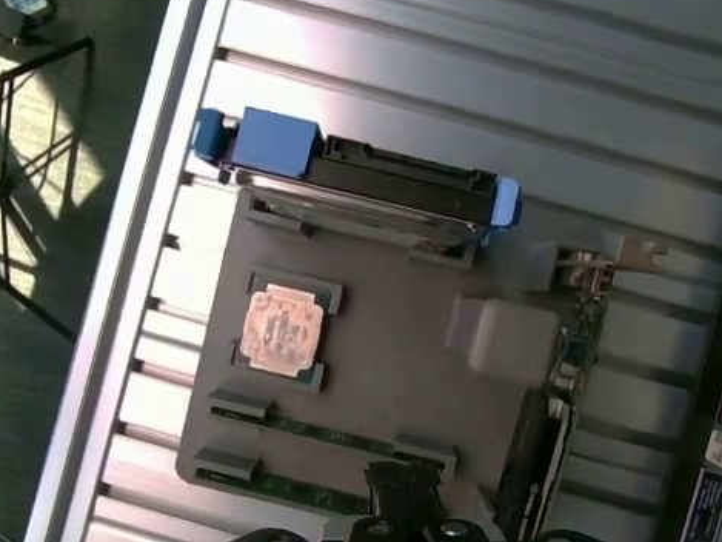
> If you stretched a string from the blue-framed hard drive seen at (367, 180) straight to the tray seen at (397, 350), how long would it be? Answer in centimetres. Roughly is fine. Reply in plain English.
The distance separating the blue-framed hard drive seen at (367, 180) and the tray seen at (397, 350) is roughly 17 cm.
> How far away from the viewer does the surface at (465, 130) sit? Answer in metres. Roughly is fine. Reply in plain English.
Along the camera's viewing axis, the surface at (465, 130) is 0.37 m out.
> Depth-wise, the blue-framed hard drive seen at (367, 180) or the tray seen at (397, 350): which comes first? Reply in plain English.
Between the blue-framed hard drive seen at (367, 180) and the tray seen at (397, 350), the one closer to the camera is the blue-framed hard drive.
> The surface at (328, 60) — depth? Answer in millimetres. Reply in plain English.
The distance from the camera to the surface at (328, 60) is 372 mm.
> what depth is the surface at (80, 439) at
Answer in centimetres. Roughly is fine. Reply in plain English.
From where the picture was taken, the surface at (80, 439) is about 37 cm away.
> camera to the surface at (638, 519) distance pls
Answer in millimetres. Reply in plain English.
The depth of the surface at (638, 519) is 359 mm.
